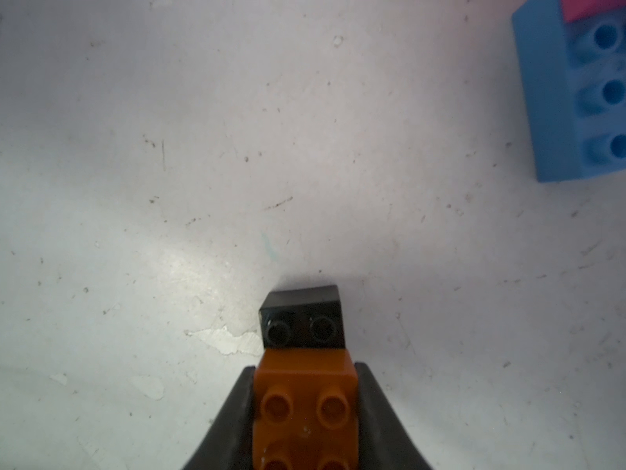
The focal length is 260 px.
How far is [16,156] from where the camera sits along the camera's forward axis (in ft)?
0.37

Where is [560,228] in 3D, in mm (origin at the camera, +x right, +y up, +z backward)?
(102, 3, -114)

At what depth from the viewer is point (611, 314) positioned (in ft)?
0.39

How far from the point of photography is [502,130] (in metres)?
0.11

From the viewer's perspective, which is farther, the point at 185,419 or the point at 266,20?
the point at 185,419

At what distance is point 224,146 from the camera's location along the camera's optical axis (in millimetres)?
112

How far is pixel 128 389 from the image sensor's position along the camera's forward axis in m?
0.12

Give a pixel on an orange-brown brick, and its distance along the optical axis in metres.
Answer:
(306,410), 0.081 metres

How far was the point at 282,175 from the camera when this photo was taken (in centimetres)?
11.3

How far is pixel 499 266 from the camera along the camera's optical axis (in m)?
0.12

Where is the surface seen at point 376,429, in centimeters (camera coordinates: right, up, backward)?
(1.5, -4.5, -6.7)

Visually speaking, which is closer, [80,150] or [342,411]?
[342,411]

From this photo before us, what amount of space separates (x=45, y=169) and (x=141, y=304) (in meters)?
0.07

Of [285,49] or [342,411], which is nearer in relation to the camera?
[342,411]

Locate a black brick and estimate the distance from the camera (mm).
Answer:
(303,321), 100 mm

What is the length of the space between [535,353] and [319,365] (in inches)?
3.99

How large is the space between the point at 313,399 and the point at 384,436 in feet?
0.08

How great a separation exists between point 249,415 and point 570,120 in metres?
0.14

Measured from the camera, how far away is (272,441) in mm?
79
